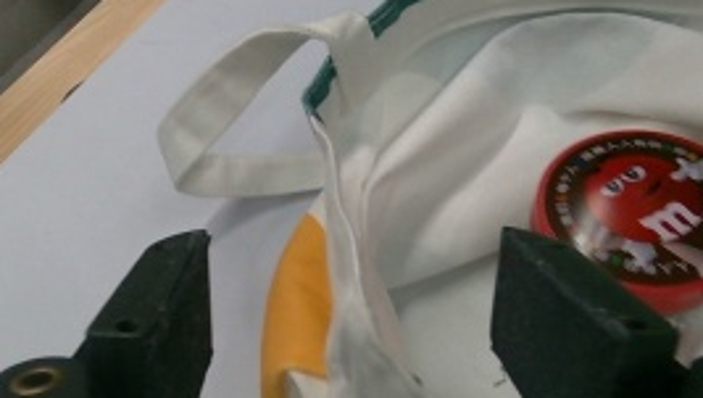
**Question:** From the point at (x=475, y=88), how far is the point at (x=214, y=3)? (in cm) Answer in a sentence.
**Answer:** My estimate is 25.1 centimeters.

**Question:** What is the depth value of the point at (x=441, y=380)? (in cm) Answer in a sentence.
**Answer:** The point at (x=441, y=380) sits about 23.9 centimeters away.

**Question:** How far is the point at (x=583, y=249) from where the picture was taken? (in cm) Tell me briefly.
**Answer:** Roughly 18.7 centimeters from the viewpoint.

